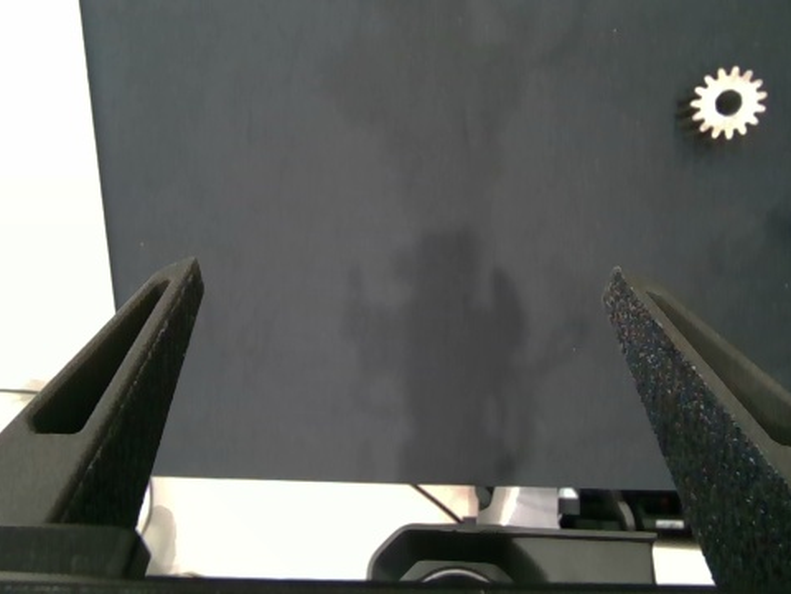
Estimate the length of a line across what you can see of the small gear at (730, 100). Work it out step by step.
Actual size ≈ 4.3 cm
Edges: (704, 131), (752, 75)
Size in pixels = √((752 − 704)² + (131 − 75)²) = 74 px
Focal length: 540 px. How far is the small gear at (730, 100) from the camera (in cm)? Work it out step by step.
Distance from the camera = focal length × actual size ÷ size in pixels = 540 × 4.3 ÷ 74 = 31.4 cm
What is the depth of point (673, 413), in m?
0.10
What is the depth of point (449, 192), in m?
0.39
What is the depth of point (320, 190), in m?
0.40
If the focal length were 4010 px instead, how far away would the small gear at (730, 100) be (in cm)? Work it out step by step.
Distance from the camera = focal length × actual size ÷ size in pixels = 4010 × 4.3 ÷ 74 = 233.0 cm
